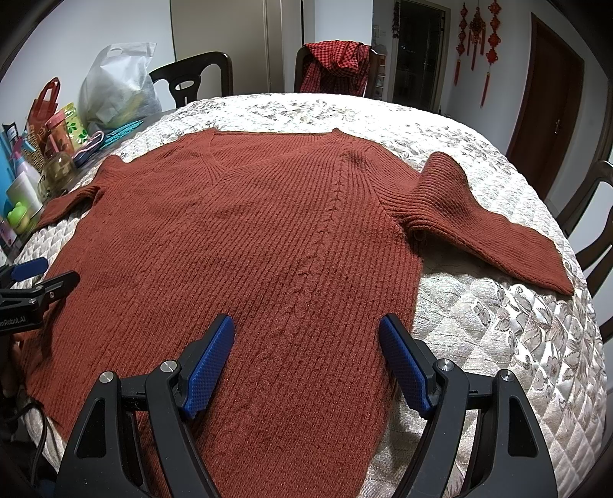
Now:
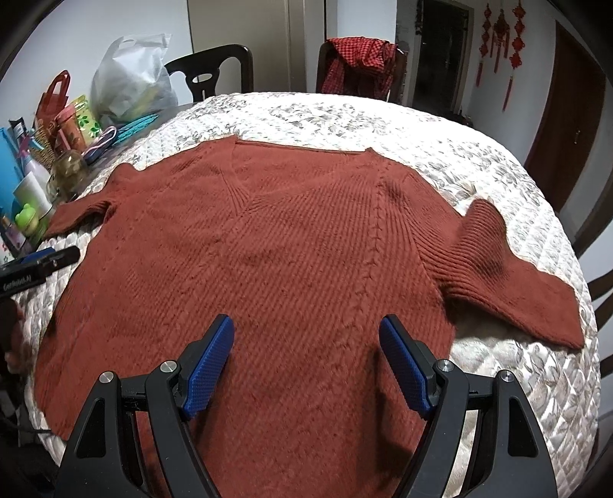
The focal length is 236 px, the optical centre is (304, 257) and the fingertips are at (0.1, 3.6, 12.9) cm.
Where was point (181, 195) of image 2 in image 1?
[164, 176]
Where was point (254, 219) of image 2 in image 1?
[228, 186]
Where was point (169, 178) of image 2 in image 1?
[153, 164]
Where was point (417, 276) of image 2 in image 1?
[377, 215]
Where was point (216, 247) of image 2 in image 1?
[193, 208]
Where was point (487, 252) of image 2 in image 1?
[446, 193]
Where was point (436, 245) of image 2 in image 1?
[396, 192]
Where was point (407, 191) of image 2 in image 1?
[369, 157]
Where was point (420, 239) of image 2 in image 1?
[380, 190]
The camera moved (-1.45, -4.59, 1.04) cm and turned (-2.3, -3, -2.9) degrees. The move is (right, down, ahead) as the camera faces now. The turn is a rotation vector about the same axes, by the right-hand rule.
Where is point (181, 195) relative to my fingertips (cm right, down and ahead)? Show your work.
In image 1: (164, 176)
Lens distortion: too large to triangulate
Estimated depth ≈ 22.0 cm
Right of the camera ≈ -13.1 cm
Down from the camera ≈ -6.5 cm
From the fingertips = (right, down, depth) - fingertips = (-13.1, -6.5, 22.0) - (0.1, 3.6, 12.9) = (-13.2, -10.1, 9.1) cm
Between the fingers? no
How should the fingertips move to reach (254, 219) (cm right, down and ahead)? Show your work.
In image 1: (228, 186)
Lens distortion: too large to triangulate
Estimated depth ≈ 19.5 cm
Right of the camera = (x - centre x) · depth / focal length = (254 - 304) · 19.5 / 236 = -4.1 cm
Down from the camera = (y - centre y) · depth / focal length = (219 - 257) · 19.5 / 236 = -3.1 cm
From the fingertips = (right, down, depth) - fingertips = (-4.1, -3.1, 19.5) - (0.1, 3.6, 12.9) = (-4.2, -6.7, 6.6) cm
Between the fingers? no
